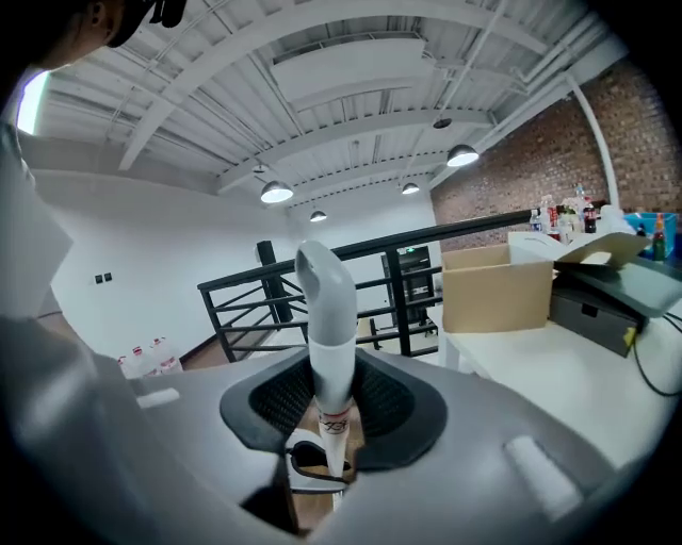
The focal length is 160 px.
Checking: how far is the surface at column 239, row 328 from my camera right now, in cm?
109.3 centimeters.
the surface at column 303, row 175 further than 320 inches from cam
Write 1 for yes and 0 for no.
0
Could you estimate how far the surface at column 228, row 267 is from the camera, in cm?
286.6 centimeters.
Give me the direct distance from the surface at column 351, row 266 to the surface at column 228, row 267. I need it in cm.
427.2 centimeters.
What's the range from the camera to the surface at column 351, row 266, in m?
6.176 meters.
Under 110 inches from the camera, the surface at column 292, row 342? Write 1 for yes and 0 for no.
1
